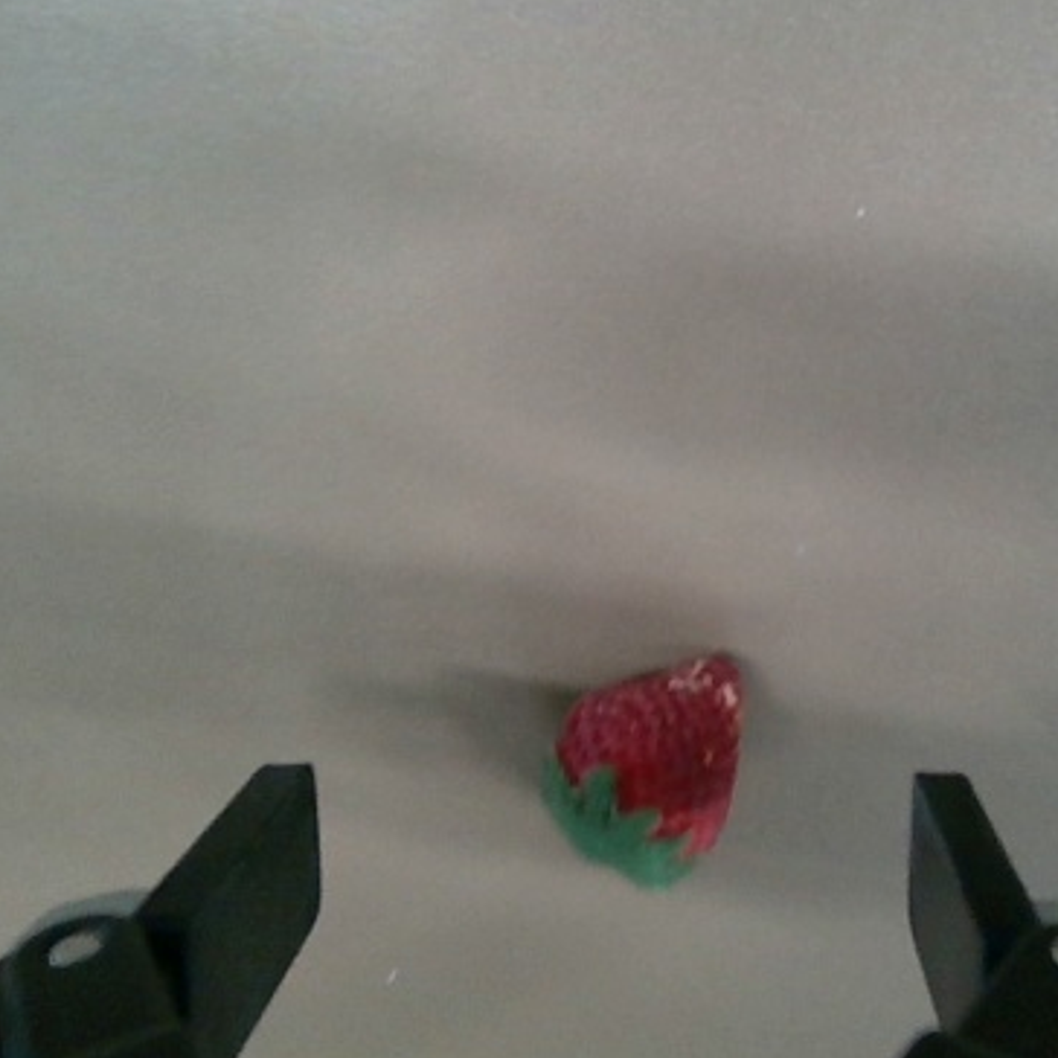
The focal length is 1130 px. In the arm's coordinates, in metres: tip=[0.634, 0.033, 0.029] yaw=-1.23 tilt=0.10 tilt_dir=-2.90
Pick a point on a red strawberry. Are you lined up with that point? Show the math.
Red strawberry: at (643, 768)
Spot straight below the gripper: (629, 766)
Gap right in the picture ≈ 0.003 m
Gap up in the picture ≈ -0.001 m
Picture right, in the arm's axes = (cos(yaw), sin(yaw)) = (cos(-1.23), sin(-1.23)) = (0.334, -0.942)
Picture up, in the arm's axes = (-sin(yaw), cos(yaw)) = (0.942, 0.334)
Move = gap right × picture right + gap up × picture up = 0.003 × (0.334, -0.942) + (-0.001) × (0.942, 0.334) = (0.000, -0.003) m
Target = tip + move = (0.634, 0.033) + (0.000, -0.003) = (0.634, 0.030) m
Length of the move = √(0.000² + (-0.003)²) = 0.003 m
Lined up (within 0.02 m)? 0.003 < 0.02, so yes
